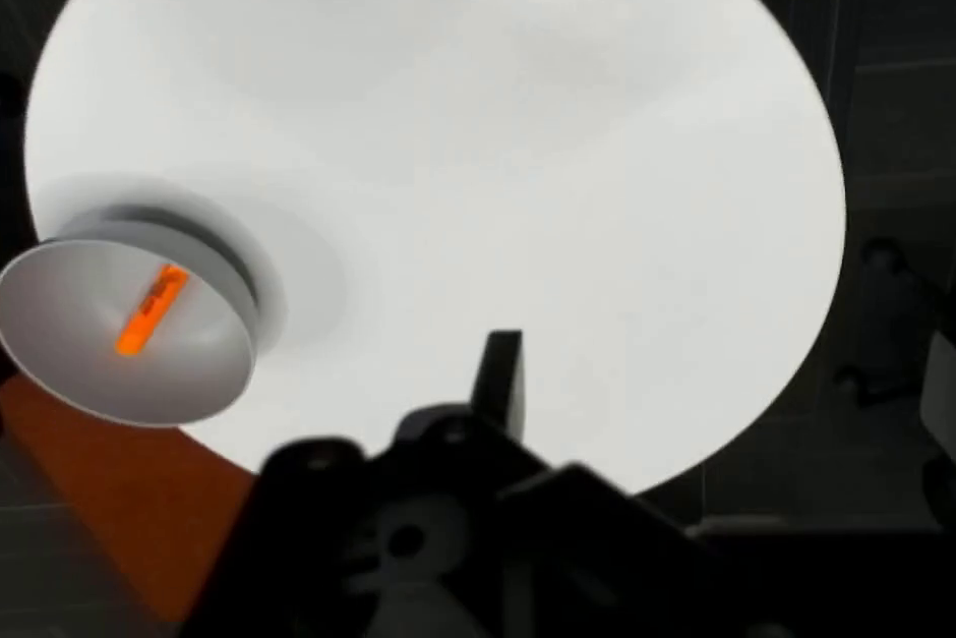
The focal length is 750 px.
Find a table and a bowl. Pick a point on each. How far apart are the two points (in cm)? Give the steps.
Table: pixel (486, 160), depth ≈ 52.5 cm
Bowl: pixel (49, 312), depth ≈ 54.9 cm
Difference across the image ≈ 34.3 cm
Depth difference = 54.9 - 52.5 = 2.4 cm
Distance = sqrt(difference across the image^2 + depth difference^2) = sqrt(34.3^2 + 2.4^2) = 34.4 cm
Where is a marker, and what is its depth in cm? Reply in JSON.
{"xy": [152, 310], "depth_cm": 56.4}
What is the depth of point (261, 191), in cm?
53.3
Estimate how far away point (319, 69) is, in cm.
48.0
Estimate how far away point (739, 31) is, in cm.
48.1
